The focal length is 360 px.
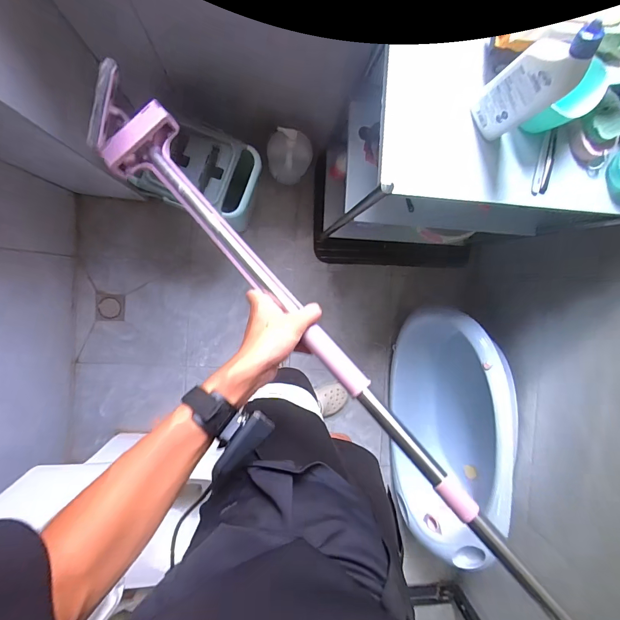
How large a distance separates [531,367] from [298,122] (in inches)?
44.04

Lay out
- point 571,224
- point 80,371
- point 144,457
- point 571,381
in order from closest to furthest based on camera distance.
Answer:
point 144,457 → point 571,224 → point 571,381 → point 80,371

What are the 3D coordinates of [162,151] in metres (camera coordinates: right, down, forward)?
(-0.235, -0.254, 0.575)

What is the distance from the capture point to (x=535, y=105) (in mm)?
535

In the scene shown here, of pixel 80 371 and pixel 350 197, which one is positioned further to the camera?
pixel 80 371

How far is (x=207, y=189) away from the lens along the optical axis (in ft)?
3.142

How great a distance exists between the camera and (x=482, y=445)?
132.9 centimetres

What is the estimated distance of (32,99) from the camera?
2.367ft

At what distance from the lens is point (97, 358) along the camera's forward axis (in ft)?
4.493

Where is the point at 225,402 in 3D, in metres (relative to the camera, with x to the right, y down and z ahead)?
(-0.086, 0.095, 0.378)

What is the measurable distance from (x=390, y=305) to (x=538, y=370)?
558mm

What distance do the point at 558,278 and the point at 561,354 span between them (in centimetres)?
24.1

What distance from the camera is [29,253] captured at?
1103mm

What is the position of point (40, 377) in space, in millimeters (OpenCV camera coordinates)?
(-844, 210, 1159)

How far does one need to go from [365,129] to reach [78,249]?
1.089 m

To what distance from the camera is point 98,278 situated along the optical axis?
4.430 feet

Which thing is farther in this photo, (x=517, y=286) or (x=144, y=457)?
(x=517, y=286)

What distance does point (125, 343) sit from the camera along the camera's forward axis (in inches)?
54.56

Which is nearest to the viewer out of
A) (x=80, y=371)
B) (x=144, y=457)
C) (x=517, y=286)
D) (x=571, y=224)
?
(x=144, y=457)

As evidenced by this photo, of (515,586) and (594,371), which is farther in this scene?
(515,586)

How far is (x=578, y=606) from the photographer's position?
106.2cm

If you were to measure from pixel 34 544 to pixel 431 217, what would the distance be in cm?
121.6

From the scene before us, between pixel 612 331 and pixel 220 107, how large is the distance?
1.261 m
